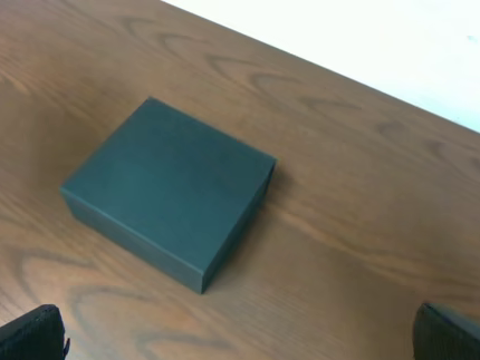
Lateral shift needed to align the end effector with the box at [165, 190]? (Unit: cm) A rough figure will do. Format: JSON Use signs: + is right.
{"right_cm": -8}

